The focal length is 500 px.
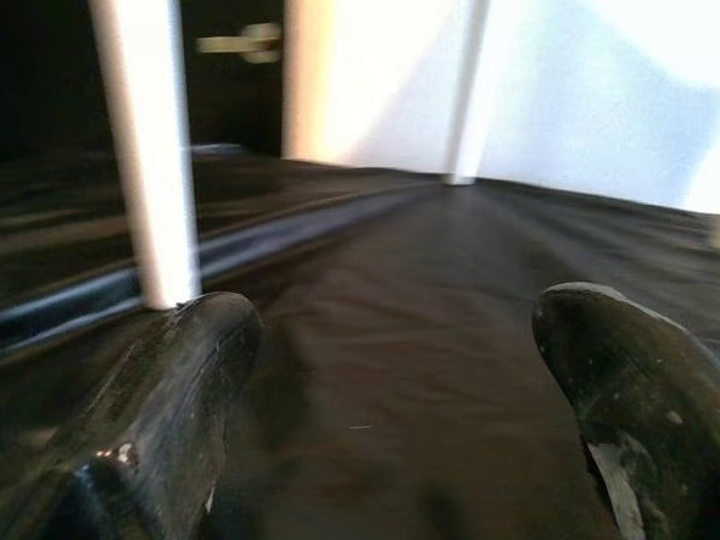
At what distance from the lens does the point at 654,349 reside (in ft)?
0.227

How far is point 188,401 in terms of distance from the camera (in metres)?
0.068

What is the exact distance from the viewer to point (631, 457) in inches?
2.81

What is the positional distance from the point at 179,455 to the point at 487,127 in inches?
29.24

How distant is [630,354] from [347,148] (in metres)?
0.738

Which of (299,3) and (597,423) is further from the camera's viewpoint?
(299,3)

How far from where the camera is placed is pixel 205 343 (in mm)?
74

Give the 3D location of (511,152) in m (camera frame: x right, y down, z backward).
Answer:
(0.229, -0.178, -0.738)

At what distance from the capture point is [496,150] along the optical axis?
0.741 metres

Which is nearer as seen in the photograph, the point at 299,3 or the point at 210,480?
the point at 210,480

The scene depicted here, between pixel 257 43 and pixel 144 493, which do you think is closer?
pixel 144 493

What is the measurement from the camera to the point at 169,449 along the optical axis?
65mm

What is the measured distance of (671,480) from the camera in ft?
0.210

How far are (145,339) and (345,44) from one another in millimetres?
749

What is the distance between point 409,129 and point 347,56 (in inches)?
5.74

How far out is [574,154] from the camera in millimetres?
727

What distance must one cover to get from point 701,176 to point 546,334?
0.803 metres

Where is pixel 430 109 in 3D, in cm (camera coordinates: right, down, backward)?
(10.8, -24.6, -74.3)

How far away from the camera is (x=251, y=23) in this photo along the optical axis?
79.5 cm

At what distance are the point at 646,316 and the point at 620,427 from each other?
1.7cm

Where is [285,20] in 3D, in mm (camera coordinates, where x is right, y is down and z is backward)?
(-116, -389, -752)
